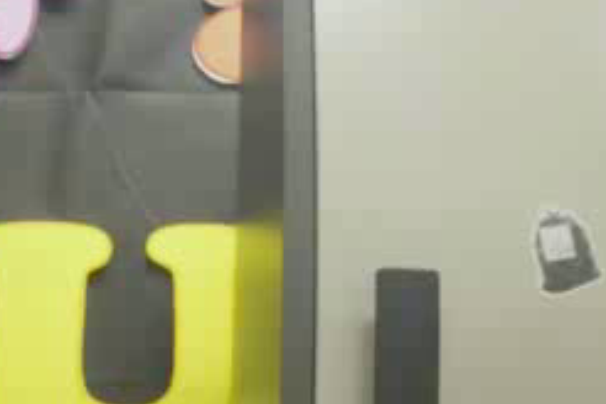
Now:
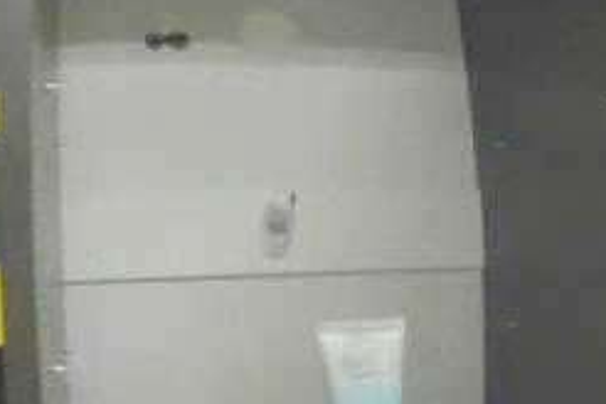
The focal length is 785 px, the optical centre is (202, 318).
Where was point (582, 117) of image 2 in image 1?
out of view
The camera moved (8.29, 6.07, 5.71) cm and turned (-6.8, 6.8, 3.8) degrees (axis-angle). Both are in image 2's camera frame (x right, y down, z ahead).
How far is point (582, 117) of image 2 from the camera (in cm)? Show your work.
Same point in image 1: out of view, so can't triangulate
Estimated depth: about 49.5 cm
